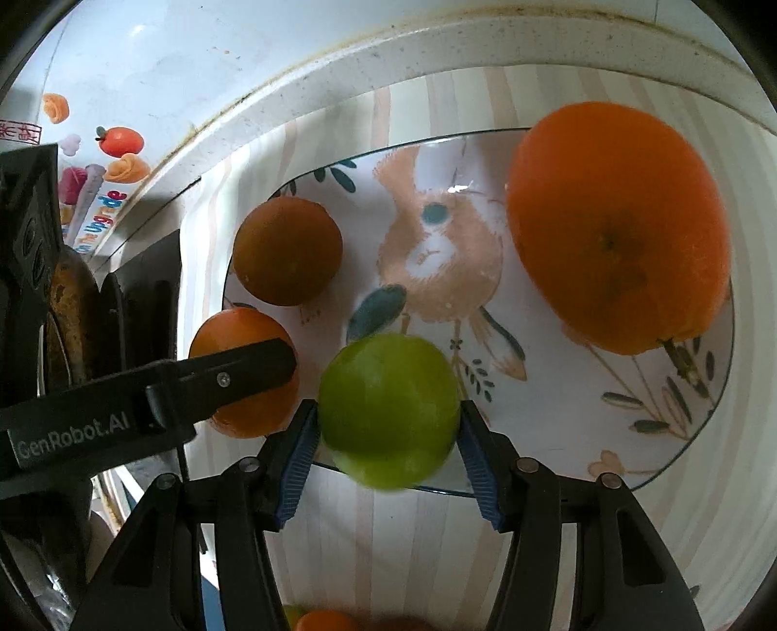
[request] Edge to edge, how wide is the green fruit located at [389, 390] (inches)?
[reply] My estimate is 1.9 inches.
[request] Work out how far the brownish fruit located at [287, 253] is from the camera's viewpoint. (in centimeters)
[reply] It's roughly 12.1 centimeters from the lens.
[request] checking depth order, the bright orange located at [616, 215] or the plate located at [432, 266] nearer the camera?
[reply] That would be the bright orange.
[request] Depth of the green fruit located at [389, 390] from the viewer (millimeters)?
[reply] About 91 millimeters from the camera.
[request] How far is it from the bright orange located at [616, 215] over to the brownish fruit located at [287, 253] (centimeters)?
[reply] My estimate is 11.9 centimeters.
